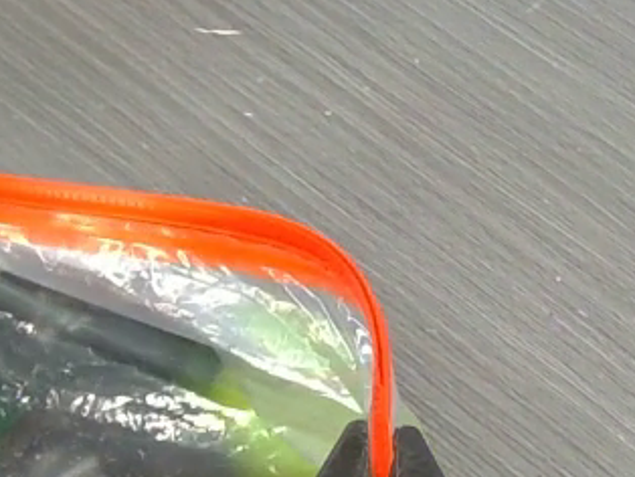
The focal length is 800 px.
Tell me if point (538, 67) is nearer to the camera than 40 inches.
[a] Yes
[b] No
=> a
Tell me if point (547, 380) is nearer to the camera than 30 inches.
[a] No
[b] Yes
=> b
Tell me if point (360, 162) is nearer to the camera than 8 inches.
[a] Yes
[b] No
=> b
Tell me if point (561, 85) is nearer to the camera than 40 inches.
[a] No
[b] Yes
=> b
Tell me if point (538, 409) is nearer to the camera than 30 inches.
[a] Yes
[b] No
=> a
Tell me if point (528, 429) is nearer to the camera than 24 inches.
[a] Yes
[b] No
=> a
